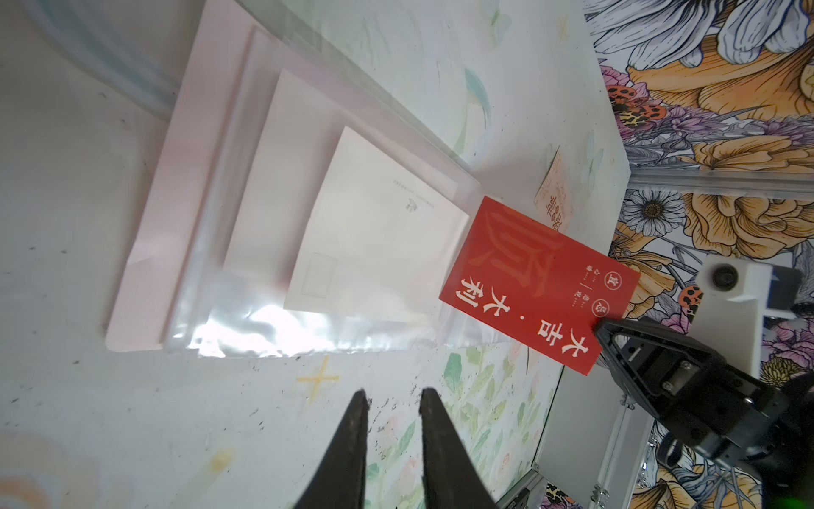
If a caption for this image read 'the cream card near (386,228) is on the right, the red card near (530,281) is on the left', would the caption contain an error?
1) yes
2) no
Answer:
1)
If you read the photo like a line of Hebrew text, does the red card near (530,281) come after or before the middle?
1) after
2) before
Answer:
2)
